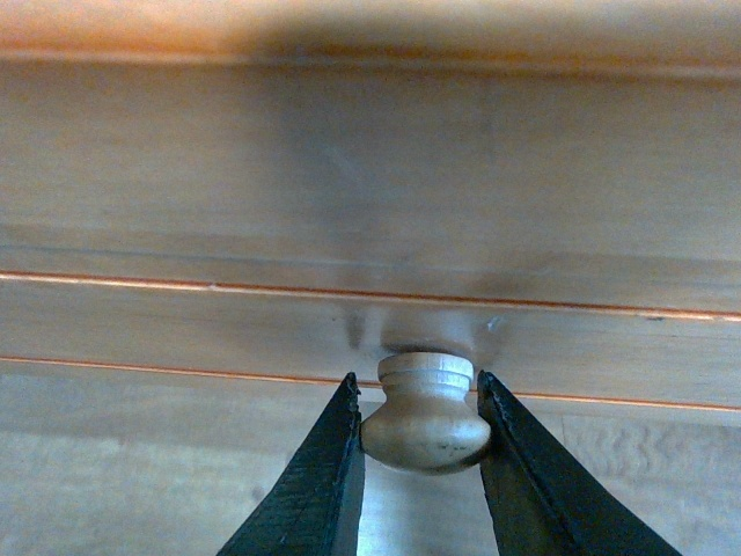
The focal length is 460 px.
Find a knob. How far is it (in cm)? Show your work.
Position in the image: (425, 431)
Endpoints: (426, 352), (426, 473)
Apparent size = 473 - 352 = 121 px
Real size ≈ 2.1 cm
Distance from the camera = focal length * real size / apparent size = 460 * 2.1 / 121 = 8.0 cm
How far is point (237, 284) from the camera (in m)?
0.067
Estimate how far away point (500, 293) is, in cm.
6.6
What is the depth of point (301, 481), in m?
0.068
